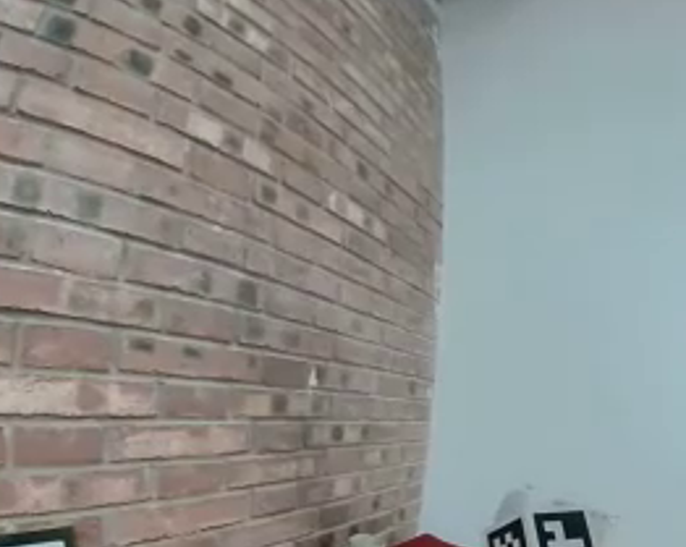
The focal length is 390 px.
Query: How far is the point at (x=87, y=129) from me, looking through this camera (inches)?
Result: 18.2 in.
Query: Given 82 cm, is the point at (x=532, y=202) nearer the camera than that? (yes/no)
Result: No.
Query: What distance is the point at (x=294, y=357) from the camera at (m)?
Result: 0.685 m.
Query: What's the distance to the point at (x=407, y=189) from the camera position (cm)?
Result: 108.9 cm.
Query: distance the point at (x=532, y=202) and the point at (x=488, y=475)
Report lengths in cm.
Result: 76.8 cm.
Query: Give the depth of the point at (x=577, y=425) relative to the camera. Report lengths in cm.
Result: 88.4 cm.
